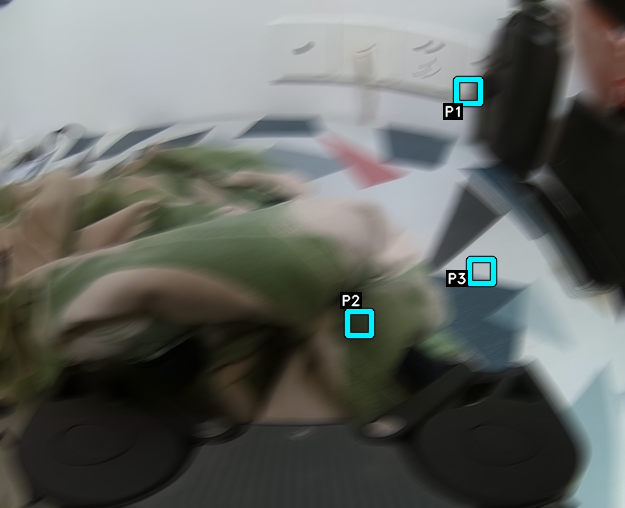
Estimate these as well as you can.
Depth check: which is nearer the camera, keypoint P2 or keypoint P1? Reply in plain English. I'd say keypoint P2.
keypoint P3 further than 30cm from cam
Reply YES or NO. NO
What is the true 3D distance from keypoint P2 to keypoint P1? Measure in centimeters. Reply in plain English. They're about 42.4cm apart.
